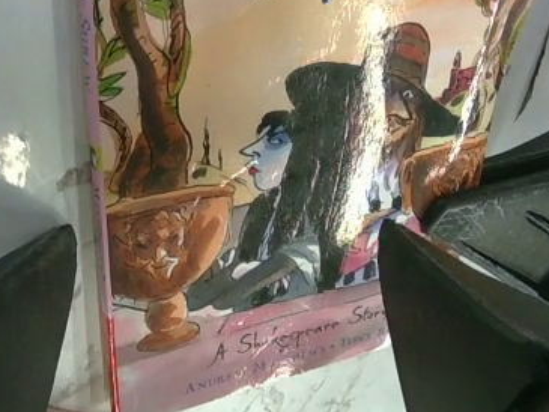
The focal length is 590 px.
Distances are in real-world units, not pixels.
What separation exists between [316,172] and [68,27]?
0.079m

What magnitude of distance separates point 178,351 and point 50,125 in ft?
0.268

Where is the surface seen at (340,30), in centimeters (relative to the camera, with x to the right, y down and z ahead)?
(1.7, -4.5, 15.0)

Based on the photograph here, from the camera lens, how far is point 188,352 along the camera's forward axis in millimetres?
182

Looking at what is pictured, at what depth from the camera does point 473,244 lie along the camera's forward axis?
210 mm

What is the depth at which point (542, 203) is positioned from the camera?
0.675 ft

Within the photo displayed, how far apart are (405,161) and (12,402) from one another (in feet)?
0.412

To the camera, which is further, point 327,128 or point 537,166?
point 537,166

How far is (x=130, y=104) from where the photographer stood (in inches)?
5.18

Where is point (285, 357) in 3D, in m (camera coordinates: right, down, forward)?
(0.003, 0.051, 0.203)

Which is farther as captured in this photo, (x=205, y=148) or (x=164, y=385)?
(x=164, y=385)

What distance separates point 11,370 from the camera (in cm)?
10.4

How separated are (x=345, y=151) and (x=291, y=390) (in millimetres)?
151

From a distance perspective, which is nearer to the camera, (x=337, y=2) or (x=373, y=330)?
(x=337, y=2)

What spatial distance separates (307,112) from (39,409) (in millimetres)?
95

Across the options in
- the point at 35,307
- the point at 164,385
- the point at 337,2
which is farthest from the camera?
the point at 164,385

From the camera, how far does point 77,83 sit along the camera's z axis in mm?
124

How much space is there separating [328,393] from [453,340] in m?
0.224

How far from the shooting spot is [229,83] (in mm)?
142

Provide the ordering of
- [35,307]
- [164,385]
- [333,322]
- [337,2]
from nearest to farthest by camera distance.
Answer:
1. [35,307]
2. [337,2]
3. [164,385]
4. [333,322]

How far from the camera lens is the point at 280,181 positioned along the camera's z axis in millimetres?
165

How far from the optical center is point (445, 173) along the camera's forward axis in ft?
0.632

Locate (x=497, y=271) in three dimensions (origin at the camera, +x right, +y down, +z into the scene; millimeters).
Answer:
(80, 23, 220)
